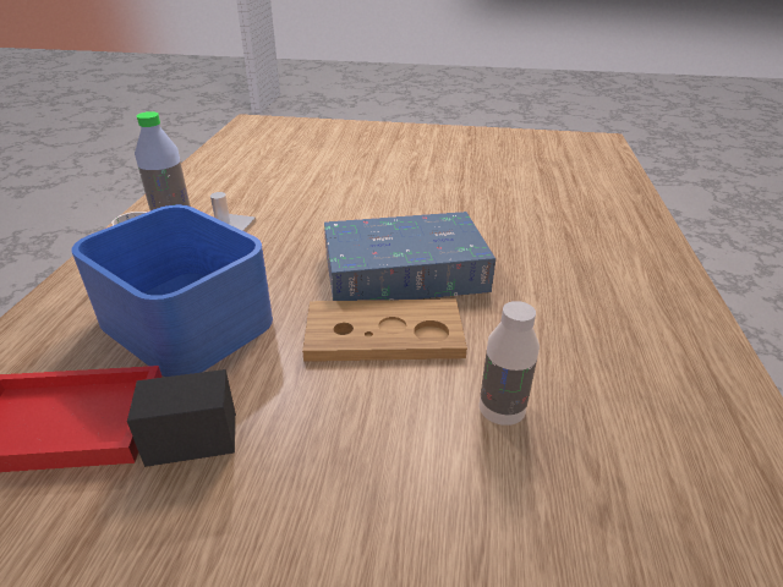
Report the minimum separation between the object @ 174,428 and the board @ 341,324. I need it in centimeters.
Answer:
10.0 cm
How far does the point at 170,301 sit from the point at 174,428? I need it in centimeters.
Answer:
13.1 cm
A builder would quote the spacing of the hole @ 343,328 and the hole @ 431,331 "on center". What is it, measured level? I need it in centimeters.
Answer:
10.5 cm
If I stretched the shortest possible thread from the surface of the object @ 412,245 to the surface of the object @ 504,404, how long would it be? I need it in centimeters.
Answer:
17.9 cm
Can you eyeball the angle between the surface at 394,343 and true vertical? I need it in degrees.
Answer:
89 degrees
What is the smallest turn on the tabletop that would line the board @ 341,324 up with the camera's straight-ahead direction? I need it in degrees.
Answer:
88 degrees
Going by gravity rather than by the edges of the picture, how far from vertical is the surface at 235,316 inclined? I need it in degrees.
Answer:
0 degrees
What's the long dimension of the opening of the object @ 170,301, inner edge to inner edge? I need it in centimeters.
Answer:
17.4 cm
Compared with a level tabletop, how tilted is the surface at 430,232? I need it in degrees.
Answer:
0 degrees
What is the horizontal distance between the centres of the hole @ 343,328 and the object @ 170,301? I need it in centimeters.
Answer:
20.3 cm
